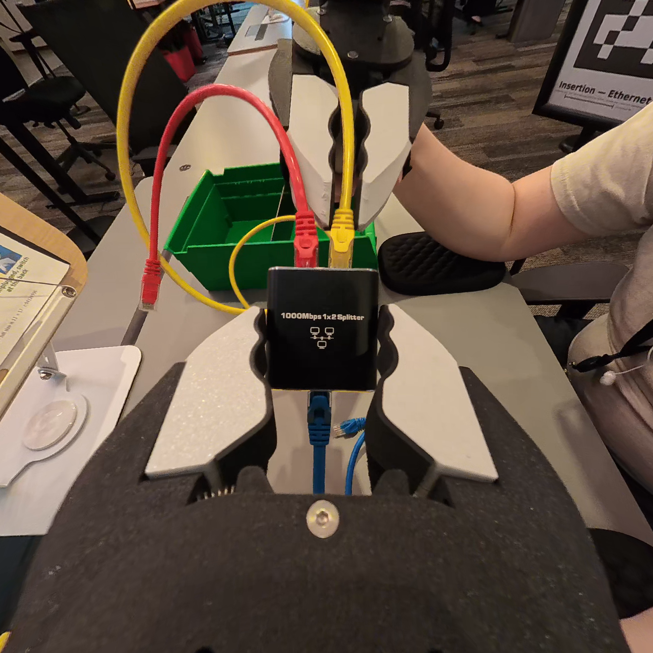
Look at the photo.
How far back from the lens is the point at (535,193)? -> Approximately 340 mm.
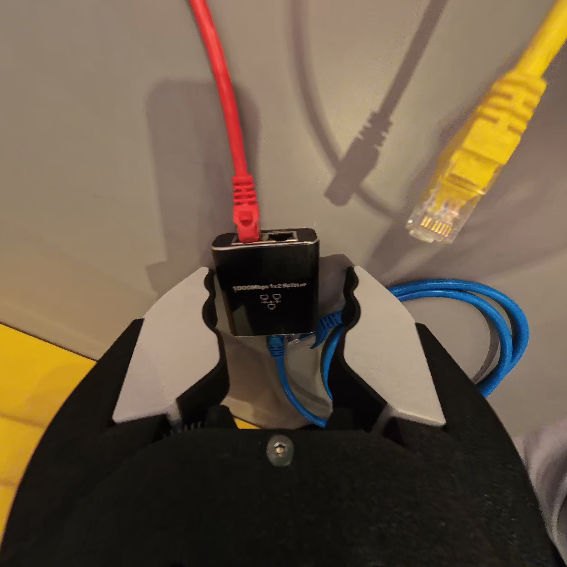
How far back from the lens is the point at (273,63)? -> Approximately 95 mm.
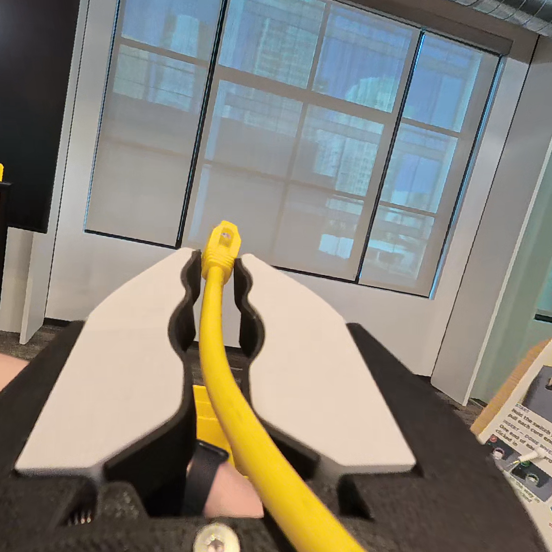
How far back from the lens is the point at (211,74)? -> Approximately 2861 mm.
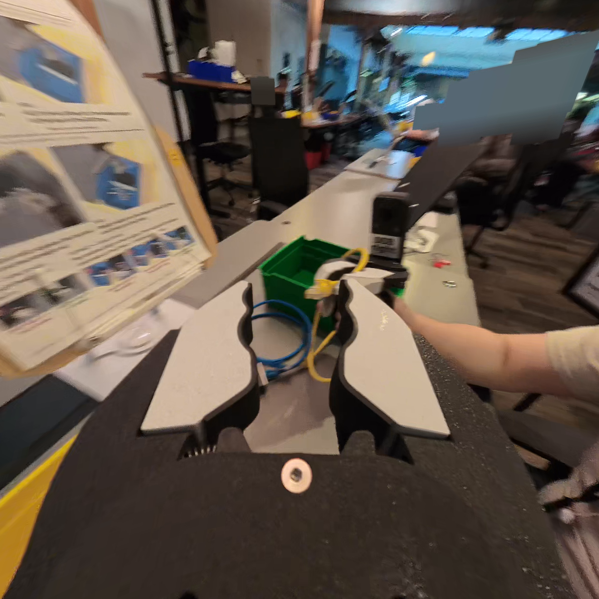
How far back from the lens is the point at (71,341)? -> Approximately 287 mm.
